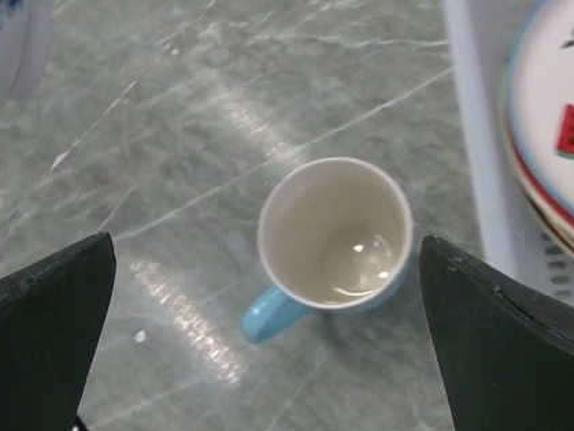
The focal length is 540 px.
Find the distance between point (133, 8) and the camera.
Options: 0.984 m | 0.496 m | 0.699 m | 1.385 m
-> 0.496 m
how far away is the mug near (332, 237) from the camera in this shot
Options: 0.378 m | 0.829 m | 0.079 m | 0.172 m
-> 0.378 m
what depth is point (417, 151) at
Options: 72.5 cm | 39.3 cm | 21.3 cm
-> 39.3 cm
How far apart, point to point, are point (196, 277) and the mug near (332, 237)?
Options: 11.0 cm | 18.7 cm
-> 11.0 cm
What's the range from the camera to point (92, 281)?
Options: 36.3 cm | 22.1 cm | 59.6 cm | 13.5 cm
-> 13.5 cm
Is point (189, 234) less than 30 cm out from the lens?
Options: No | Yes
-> No
